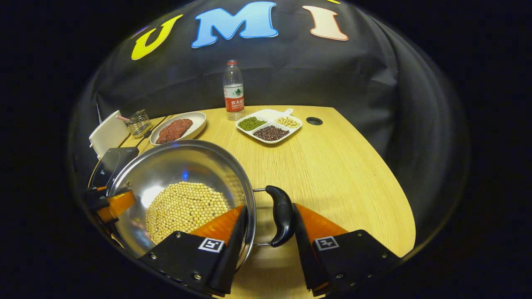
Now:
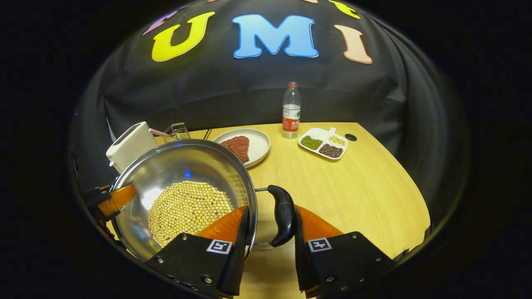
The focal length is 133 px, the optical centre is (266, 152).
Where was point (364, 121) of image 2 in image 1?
[343, 107]
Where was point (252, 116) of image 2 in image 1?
[207, 100]
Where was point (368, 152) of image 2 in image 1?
[332, 139]
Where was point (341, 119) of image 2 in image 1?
[312, 103]
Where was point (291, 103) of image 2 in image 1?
[230, 81]
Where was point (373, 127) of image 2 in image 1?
[356, 115]
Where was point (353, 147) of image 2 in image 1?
[312, 132]
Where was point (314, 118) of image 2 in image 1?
[275, 101]
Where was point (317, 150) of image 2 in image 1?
[252, 131]
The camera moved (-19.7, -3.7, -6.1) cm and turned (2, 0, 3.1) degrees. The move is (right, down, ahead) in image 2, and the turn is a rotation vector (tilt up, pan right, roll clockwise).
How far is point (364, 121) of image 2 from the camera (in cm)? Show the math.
Same point in image 1: (343, 107)
Lens distortion: too large to triangulate
Depth ~ 54.5 cm
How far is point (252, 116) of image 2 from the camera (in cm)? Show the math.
Same point in image 1: (207, 100)
Lens distortion: too large to triangulate
Depth ~ 54.9 cm
